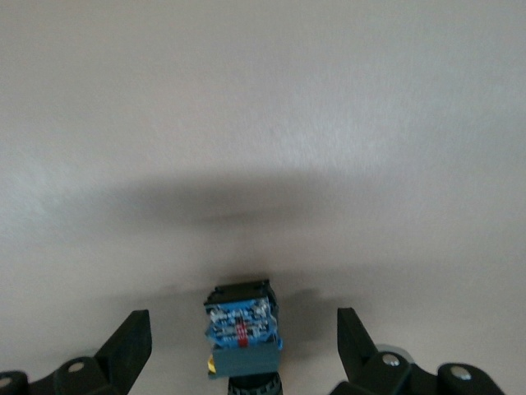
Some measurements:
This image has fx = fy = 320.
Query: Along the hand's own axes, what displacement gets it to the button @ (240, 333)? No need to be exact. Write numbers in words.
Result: zero centimetres left, zero centimetres down, one centimetre back
